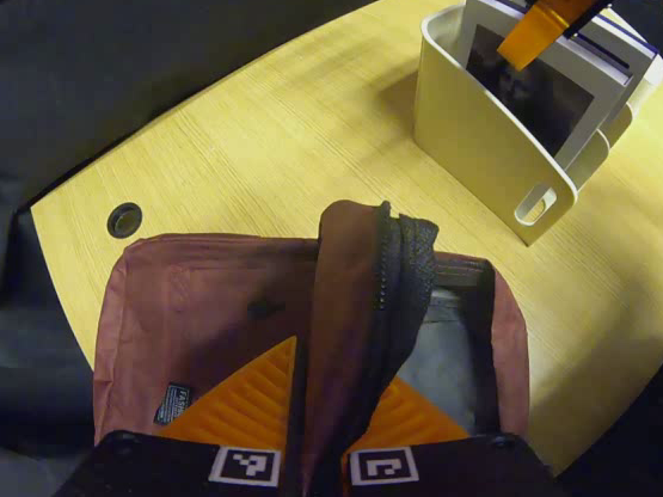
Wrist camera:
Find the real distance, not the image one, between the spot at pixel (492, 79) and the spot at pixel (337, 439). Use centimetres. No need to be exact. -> 38 cm
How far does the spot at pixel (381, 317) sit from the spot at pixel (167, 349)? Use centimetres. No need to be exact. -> 28 cm
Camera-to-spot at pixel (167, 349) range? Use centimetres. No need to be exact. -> 33 cm
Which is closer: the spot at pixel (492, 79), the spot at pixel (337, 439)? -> The spot at pixel (337, 439)
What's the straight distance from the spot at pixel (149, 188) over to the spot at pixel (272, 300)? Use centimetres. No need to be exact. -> 30 cm
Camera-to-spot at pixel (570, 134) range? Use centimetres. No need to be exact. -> 29 cm
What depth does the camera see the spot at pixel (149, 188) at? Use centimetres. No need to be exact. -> 50 cm
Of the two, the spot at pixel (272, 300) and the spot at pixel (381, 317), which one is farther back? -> The spot at pixel (272, 300)
